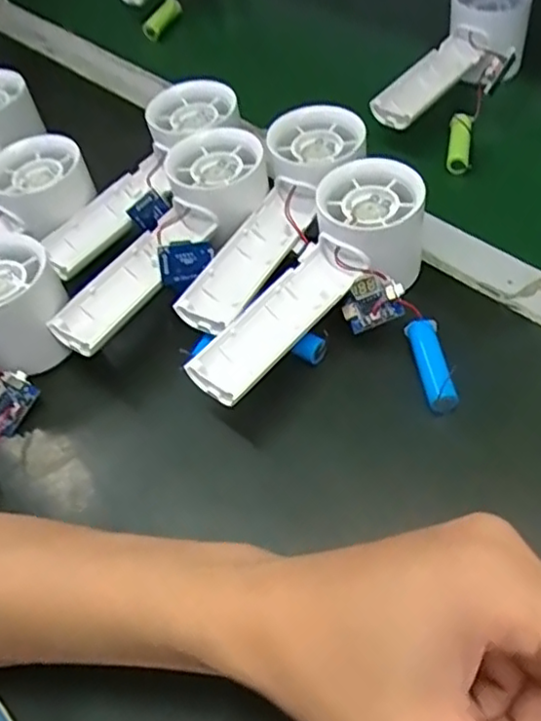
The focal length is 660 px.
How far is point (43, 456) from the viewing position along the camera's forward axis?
1.133ft

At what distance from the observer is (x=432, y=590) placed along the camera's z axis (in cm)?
17.6

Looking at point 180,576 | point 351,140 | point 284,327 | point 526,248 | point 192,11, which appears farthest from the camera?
point 192,11

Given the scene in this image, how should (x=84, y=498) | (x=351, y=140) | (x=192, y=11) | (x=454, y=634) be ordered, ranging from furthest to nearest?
(x=192, y=11) > (x=351, y=140) > (x=84, y=498) > (x=454, y=634)

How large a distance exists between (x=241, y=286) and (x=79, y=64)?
44.0 centimetres

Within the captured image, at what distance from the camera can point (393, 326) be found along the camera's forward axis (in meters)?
0.345

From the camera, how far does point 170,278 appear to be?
1.209 ft

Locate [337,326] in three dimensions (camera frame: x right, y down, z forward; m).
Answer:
(0.036, -0.018, 0.350)

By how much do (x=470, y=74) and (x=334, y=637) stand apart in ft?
1.433

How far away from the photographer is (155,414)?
36.0cm

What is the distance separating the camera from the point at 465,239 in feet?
1.252

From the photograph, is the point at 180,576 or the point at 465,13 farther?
the point at 465,13

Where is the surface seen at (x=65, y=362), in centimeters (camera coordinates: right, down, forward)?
(-11.5, 0.2, 38.2)

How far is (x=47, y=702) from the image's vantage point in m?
0.263

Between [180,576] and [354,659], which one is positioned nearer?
[354,659]

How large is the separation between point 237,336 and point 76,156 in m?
0.163

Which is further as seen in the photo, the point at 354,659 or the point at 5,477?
the point at 5,477

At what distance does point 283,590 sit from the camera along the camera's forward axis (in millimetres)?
205

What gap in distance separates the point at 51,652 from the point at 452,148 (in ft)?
1.278

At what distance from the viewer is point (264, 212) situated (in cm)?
39.8

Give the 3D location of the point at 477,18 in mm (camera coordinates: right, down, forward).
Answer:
(155, -256, 497)

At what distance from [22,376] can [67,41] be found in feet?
1.444

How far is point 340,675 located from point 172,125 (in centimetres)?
36.1
